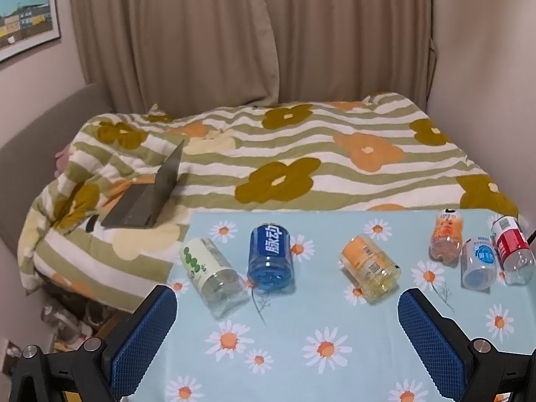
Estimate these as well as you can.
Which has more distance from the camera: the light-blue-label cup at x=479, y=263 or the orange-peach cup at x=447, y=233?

the orange-peach cup

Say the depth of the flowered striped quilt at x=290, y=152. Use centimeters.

about 101.7 centimeters

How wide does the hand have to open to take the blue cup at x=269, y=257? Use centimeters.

about 6.3 centimeters

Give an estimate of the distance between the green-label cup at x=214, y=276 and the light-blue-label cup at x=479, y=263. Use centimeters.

about 39.8 centimeters

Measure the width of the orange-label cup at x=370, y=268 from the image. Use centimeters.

about 5.8 centimeters

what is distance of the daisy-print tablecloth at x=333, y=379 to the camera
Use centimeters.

about 28.3 centimeters

